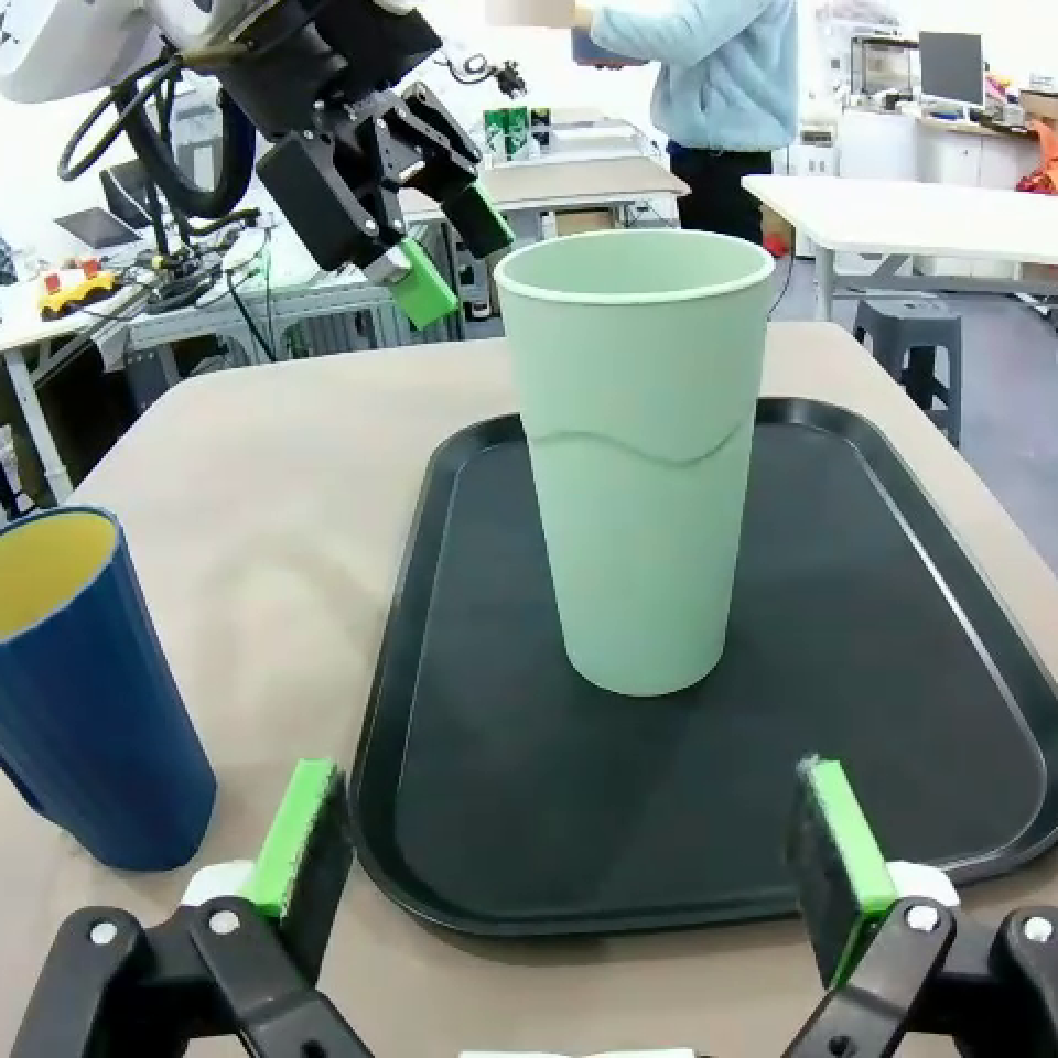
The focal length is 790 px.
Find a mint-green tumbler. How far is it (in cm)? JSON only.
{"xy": [642, 474], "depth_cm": 24.7}
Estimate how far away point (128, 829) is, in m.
0.230
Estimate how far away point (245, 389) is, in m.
0.630
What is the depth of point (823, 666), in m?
0.308
